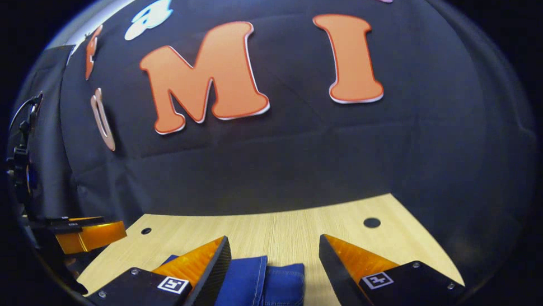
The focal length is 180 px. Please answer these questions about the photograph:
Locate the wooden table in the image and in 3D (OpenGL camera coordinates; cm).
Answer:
(295, 233), at (7.3, -26.8, -47.3)

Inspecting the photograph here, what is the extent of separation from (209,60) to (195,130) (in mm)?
232

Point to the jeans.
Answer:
[259,301]

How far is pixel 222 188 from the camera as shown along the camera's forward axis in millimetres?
577

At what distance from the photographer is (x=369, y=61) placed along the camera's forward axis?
0.372m

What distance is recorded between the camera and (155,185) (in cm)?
58.9

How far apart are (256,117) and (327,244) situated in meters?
0.396

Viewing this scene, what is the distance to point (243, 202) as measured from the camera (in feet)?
1.960

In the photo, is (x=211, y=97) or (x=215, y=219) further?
(x=215, y=219)

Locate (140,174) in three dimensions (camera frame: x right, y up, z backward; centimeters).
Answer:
(-52.6, -8.8, -57.2)

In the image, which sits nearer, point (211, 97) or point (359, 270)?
point (359, 270)

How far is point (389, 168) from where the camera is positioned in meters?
0.507

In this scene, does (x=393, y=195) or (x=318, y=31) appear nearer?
(x=318, y=31)

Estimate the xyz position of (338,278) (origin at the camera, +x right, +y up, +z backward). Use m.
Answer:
(0.045, -0.092, -0.083)

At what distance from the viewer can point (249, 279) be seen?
10.79 inches

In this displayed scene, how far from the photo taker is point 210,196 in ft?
1.973

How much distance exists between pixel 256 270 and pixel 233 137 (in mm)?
390

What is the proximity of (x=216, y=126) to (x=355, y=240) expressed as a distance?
0.514 metres

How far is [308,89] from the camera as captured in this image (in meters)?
0.423
